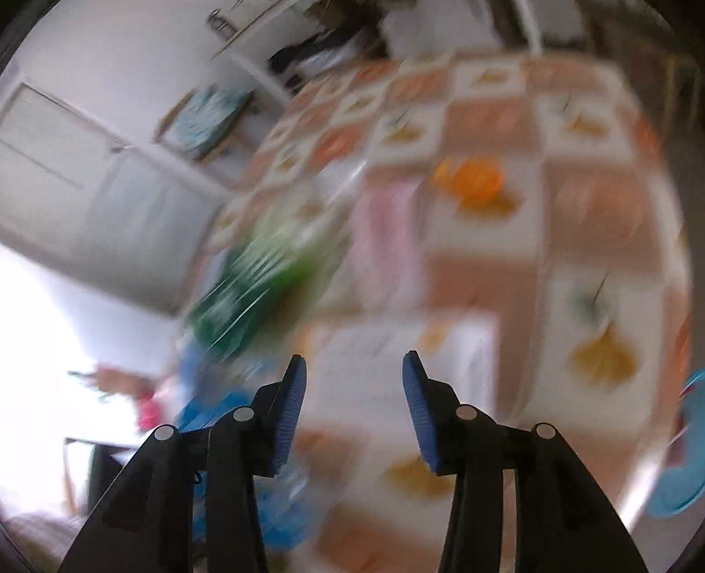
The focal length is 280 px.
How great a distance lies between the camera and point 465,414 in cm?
7.6

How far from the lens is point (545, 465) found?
0.050m

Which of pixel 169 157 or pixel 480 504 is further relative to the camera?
pixel 169 157

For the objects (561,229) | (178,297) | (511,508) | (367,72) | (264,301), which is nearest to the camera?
(511,508)

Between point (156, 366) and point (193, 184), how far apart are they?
3.914 feet

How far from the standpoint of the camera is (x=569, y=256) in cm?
15.2

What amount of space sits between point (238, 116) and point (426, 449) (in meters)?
1.477

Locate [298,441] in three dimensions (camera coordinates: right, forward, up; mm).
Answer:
(-49, 219, -139)

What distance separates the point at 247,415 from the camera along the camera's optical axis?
74 millimetres

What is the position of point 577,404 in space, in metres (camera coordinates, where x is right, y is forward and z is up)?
(0.140, 0.118, -0.072)

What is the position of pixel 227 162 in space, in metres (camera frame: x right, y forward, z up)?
(-0.674, 1.286, 0.674)

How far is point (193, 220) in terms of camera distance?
1.625 metres

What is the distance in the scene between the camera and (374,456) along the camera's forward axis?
0.179m

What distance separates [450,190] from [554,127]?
138 mm

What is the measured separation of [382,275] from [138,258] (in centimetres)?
179.7

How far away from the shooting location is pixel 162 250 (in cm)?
149.8

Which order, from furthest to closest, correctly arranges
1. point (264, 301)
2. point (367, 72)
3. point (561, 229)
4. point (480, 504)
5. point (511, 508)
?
point (367, 72), point (264, 301), point (561, 229), point (511, 508), point (480, 504)

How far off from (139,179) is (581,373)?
2.007 meters

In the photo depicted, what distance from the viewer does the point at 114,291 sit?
1.237 m

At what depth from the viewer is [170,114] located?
1.082m

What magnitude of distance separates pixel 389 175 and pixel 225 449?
0.918 ft

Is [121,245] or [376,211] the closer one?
[376,211]
